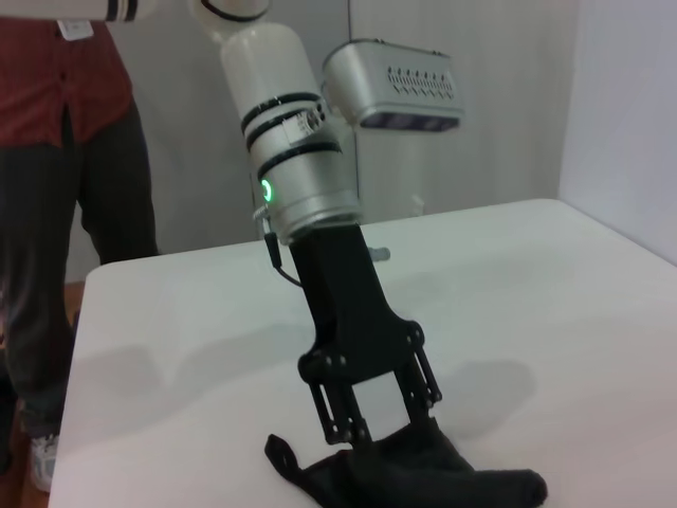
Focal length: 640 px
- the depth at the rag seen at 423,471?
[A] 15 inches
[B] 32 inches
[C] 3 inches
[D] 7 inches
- A
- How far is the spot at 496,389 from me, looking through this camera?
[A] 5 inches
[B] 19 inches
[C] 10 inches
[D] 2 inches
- B
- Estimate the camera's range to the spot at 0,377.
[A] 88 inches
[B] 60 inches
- B
